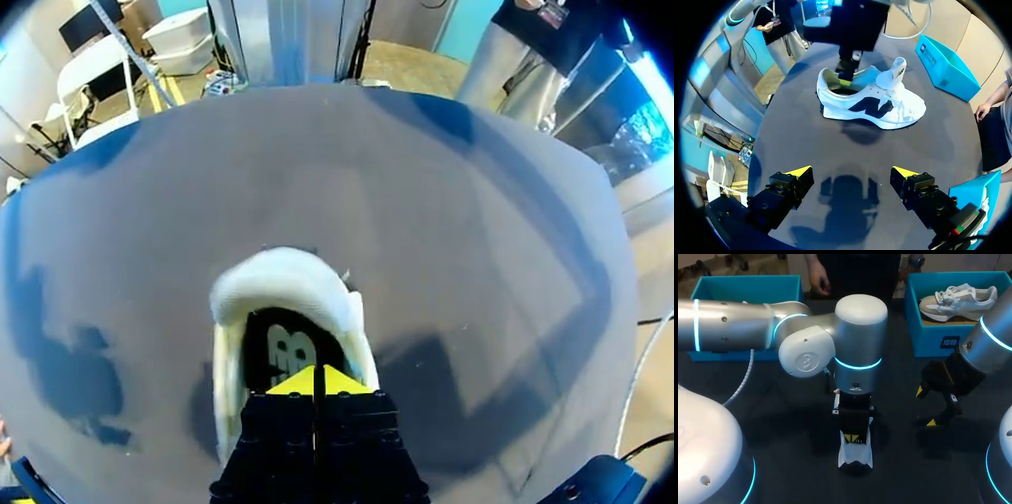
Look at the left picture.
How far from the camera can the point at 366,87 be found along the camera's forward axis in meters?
0.26

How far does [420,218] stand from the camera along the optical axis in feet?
0.71

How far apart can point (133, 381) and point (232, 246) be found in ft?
0.53

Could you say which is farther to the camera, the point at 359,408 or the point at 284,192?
the point at 284,192

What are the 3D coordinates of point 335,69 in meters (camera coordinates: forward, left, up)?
(0.538, -0.006, 0.483)

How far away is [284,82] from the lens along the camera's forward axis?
50.1 centimetres

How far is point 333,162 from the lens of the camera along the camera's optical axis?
0.22 m

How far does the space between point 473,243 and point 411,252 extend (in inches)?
2.76

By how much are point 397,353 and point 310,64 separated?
1.958ft

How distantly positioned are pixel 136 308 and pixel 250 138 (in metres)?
0.19

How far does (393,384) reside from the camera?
17.6 centimetres

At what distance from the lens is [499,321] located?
0.20 m

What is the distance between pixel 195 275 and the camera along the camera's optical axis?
18.2cm

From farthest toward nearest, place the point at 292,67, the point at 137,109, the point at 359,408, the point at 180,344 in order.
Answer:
the point at 137,109 > the point at 292,67 > the point at 180,344 > the point at 359,408

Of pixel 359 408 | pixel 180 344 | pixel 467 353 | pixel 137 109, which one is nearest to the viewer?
pixel 359 408

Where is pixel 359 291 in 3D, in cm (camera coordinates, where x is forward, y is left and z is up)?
(19.3, -1.8, -3.0)

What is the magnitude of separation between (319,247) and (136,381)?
209 mm

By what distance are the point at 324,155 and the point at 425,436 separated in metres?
0.27

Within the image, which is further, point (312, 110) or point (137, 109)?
point (137, 109)

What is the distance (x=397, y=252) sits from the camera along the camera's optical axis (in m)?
0.20

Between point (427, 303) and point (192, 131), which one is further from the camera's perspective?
point (192, 131)

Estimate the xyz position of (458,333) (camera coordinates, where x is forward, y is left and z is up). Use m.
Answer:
(0.192, -0.106, -0.068)

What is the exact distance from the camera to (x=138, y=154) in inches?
8.17
